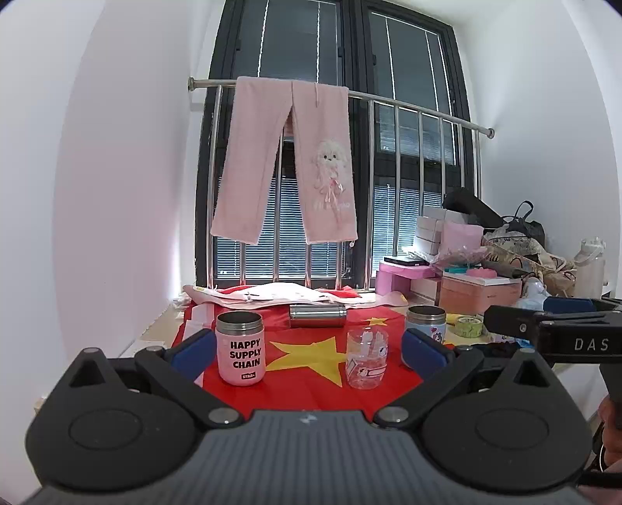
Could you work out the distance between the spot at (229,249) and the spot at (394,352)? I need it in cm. 81 centimetres
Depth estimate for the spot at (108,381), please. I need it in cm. 6 centimetres
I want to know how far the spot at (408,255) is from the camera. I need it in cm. 122 centimetres
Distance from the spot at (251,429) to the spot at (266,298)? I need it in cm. 89 centimetres
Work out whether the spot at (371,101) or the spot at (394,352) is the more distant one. the spot at (371,101)
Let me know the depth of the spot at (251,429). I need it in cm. 5 centimetres
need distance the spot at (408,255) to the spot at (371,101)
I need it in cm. 71 centimetres
